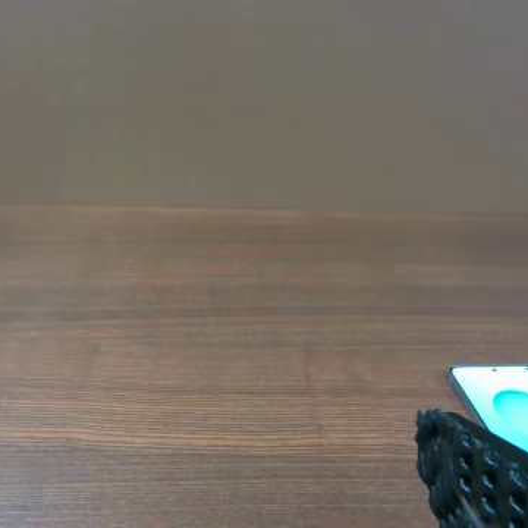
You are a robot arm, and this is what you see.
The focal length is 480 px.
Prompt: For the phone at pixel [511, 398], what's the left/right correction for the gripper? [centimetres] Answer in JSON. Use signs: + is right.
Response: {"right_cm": 21}

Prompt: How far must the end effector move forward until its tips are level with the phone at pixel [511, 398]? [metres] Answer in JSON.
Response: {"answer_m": 0.19}

